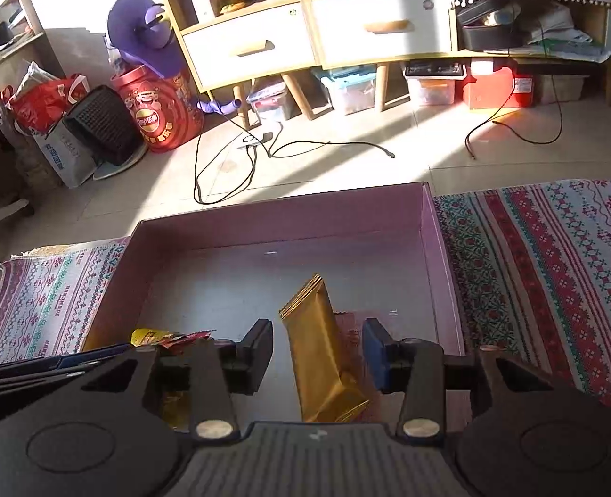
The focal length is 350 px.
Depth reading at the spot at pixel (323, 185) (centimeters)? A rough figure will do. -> 86 cm
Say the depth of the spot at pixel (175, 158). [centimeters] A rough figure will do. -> 115 cm
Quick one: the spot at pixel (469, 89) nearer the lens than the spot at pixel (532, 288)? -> no
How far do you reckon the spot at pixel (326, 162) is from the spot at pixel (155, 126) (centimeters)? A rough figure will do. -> 67 cm
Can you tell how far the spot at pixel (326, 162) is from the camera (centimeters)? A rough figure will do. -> 92 cm
